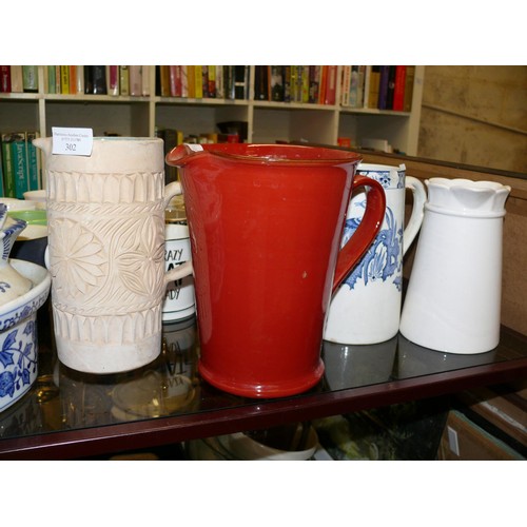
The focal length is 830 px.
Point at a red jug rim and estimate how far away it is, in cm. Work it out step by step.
Location: (264, 154)
Opposite edges: (169, 152), (360, 156)
Apparent size = sqrt((360 - 169)**2 + (156 - 152)**2) = 191 px
Actual size ~ 19.5 cm
Distance = focal length * actual size / apparent size = 830 * 19.5 / 191 = 84.7 cm
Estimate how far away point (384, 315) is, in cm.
91.3
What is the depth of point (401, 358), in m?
0.893
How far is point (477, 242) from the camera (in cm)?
87.3
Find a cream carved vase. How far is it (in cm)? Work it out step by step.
Location: (108, 253)
Opposite edges: (108, 139), (108, 371)
Apparent size = 371 - 139 = 232 px
Actual size ~ 22.3 cm
Distance = focal length * actual size / apparent size = 830 * 22.3 / 232 = 79.8 cm
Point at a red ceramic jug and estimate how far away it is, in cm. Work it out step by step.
Location: (268, 257)
Opposite edges: (257, 396), (278, 145)
Apparent size = sqrt((278 - 257)**2 + (396 - 145)**2) = 252 px
Actual size ~ 23.8 cm
Distance = focal length * actual size / apparent size = 830 * 23.8 / 252 = 78.4 cm
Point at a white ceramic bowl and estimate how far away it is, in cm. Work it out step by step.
Location: (249, 448)
Opposite edges: (187, 449), (317, 445)
Apparent size = sqrt((317 - 187)**2 + (449 - 445)**2) = 130 px
Actual size ~ 17.2 cm
Distance = focal length * actual size / apparent size = 830 * 17.2 / 130 = 109.8 cm
